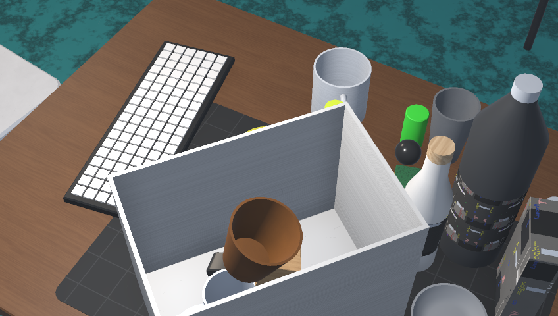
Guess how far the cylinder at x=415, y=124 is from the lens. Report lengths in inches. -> 42.9 in
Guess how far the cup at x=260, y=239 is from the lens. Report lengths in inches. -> 33.7 in
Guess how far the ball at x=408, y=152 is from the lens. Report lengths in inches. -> 42.9 in
